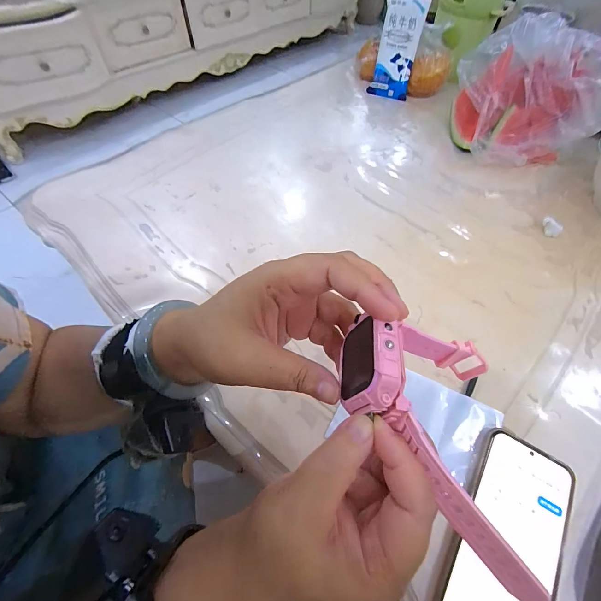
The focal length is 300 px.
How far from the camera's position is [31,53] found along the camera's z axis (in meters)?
1.20

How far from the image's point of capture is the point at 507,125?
50.7 centimetres

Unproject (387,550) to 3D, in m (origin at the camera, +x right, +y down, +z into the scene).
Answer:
(0.039, 0.111, 0.127)

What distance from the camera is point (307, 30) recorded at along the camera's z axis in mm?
2029

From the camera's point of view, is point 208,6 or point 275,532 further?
point 208,6

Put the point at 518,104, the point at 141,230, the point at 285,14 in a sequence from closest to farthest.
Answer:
the point at 141,230 → the point at 518,104 → the point at 285,14

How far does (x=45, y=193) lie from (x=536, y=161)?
80.5 centimetres

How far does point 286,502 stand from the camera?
0.457 feet

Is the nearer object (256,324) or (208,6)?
(256,324)

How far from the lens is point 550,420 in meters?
0.28

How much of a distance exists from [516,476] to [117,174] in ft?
2.09

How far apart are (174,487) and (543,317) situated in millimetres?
472

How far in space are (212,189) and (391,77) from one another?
1.598 ft

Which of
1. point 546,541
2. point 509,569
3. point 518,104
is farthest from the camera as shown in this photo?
point 518,104

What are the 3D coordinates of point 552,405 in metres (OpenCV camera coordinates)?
(0.260, 0.108, 0.290)

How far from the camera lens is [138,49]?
149.4cm

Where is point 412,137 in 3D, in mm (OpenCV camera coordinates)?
(221, -315, 591)

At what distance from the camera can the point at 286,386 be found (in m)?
0.17

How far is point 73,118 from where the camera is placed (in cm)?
142.8

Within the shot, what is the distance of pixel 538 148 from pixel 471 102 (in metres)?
0.14

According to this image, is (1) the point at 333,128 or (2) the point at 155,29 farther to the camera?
(2) the point at 155,29

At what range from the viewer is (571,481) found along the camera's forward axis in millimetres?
245

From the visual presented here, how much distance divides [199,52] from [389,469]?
2.10 metres
